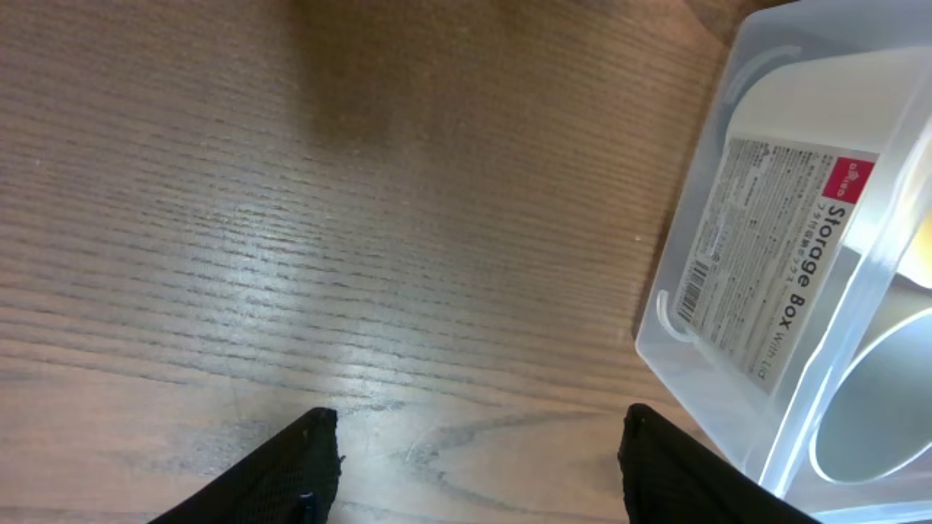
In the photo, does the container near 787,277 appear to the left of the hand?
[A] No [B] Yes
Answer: [A]
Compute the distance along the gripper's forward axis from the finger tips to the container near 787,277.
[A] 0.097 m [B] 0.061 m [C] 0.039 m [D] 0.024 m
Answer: [B]
